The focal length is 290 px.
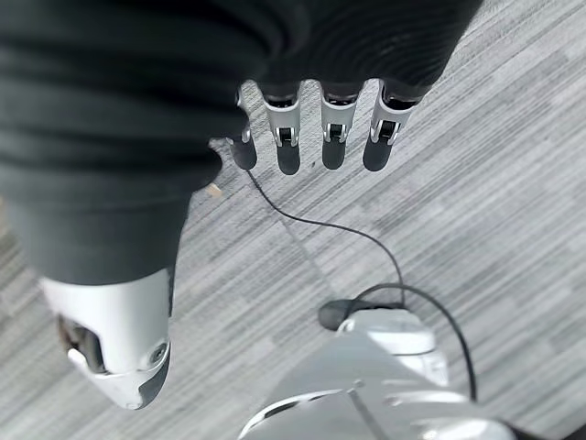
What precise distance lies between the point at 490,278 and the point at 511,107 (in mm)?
347

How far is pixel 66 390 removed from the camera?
2.356 feet

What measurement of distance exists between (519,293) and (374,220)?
11.97 inches

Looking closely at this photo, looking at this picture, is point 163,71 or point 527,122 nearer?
point 163,71

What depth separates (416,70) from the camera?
8.4cm

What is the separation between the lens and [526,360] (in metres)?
0.549

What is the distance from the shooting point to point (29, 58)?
0.042m

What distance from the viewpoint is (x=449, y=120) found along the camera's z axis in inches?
23.59

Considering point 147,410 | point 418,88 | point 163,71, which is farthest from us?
point 147,410

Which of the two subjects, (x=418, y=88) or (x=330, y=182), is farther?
(x=330, y=182)

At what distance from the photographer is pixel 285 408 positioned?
186mm

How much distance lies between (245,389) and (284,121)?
63.7 centimetres

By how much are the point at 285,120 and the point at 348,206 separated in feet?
1.647

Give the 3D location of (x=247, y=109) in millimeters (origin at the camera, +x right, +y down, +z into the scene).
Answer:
(-73, -300, 694)

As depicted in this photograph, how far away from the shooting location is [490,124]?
58.4 cm

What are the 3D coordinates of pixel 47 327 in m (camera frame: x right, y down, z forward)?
(-0.596, 0.241, 0.744)

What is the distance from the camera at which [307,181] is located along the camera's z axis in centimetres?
64.4

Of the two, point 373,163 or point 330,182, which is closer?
point 373,163

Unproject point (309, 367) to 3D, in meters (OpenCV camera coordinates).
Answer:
(0.028, 0.120, 0.261)

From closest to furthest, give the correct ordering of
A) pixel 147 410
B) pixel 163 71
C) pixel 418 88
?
pixel 163 71 → pixel 418 88 → pixel 147 410

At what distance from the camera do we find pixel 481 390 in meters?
0.558

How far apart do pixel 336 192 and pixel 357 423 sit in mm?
517

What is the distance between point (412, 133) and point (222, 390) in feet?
2.280
